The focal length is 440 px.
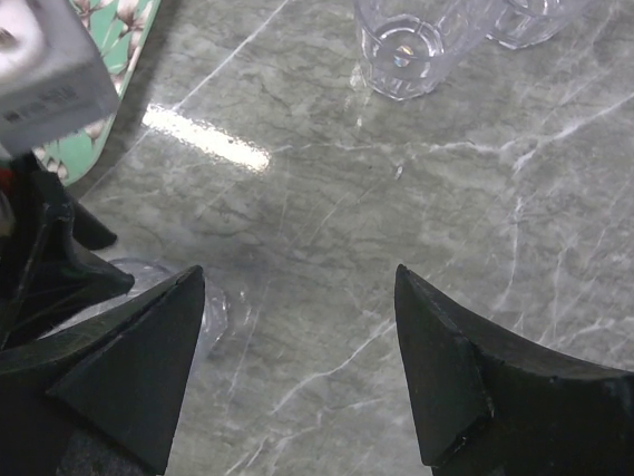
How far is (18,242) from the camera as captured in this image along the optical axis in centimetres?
16.0

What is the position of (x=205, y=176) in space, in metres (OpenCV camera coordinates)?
(-0.085, -0.047, 0.331)

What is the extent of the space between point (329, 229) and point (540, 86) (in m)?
0.192

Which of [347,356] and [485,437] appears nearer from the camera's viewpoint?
[485,437]

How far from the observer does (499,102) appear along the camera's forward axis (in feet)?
1.067

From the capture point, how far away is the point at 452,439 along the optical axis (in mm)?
85

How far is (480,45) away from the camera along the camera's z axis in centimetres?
32.7

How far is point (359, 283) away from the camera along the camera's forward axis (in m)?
0.324

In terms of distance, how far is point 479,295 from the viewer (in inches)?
12.65

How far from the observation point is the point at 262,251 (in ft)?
1.075

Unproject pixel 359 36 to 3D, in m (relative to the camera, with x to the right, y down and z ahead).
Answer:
(0.032, -0.155, 0.330)

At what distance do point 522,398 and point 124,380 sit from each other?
7.3 cm

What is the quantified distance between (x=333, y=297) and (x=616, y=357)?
0.682ft

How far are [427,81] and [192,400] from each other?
11.65 inches

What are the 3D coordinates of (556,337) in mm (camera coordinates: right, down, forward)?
(173, 72, 319)

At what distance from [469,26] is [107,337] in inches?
13.42

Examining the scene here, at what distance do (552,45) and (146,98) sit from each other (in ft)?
1.025

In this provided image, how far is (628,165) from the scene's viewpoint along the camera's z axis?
321 mm

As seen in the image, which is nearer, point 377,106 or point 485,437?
point 485,437

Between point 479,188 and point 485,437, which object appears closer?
point 485,437

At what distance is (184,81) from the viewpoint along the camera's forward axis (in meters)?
0.334
